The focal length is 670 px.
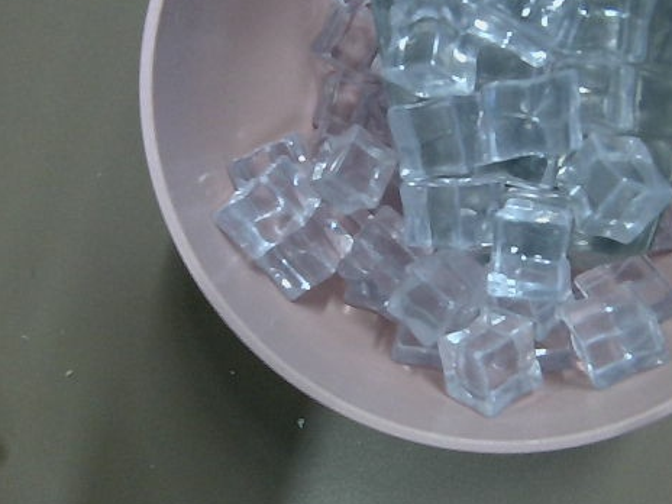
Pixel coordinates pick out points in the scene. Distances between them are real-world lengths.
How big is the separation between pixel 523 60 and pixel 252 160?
0.093 meters

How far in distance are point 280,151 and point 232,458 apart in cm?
13.7

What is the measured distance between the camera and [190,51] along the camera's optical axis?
0.204 m

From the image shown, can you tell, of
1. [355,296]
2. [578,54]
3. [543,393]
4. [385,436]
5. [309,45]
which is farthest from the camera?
[385,436]

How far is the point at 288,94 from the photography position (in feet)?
0.849

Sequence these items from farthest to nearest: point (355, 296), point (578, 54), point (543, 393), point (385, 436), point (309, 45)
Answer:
1. point (385, 436)
2. point (309, 45)
3. point (355, 296)
4. point (543, 393)
5. point (578, 54)

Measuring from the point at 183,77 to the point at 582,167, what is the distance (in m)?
0.121

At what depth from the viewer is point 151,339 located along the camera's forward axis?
28.8 cm

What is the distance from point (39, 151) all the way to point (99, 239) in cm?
4.5

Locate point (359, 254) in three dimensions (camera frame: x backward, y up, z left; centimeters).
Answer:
(-22.7, -0.1, -0.8)

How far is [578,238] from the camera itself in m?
0.193

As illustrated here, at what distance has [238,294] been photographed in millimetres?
200

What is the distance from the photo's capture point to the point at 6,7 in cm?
29.0

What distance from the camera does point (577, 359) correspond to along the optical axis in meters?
0.213

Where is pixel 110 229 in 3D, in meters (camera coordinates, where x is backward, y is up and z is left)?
(-0.288, 0.010, 0.095)

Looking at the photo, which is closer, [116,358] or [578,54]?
[578,54]

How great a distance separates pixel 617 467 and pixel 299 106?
20.0cm

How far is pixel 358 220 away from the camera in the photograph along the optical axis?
0.228 metres

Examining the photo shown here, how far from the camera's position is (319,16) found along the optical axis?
25.4 cm

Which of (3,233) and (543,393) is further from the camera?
(3,233)

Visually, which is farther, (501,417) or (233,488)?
(233,488)

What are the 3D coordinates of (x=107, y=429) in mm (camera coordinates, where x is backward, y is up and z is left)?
(-289, -75, 96)

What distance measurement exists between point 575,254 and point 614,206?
0.059 feet
